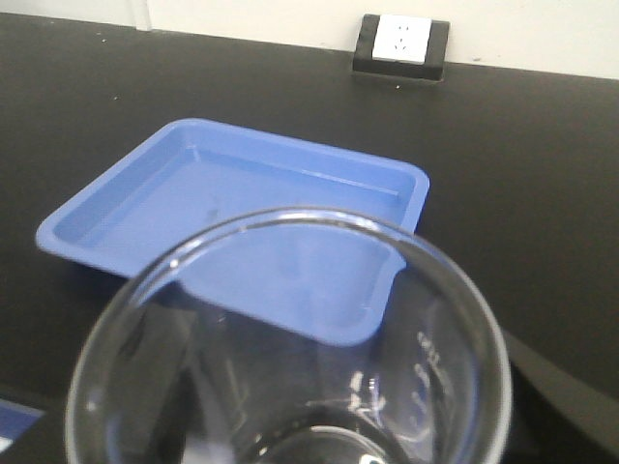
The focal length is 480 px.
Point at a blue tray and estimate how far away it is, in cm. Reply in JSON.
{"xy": [203, 173], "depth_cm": 57.5}
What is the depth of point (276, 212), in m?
0.113
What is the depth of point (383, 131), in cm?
66.1
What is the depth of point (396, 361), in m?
0.112
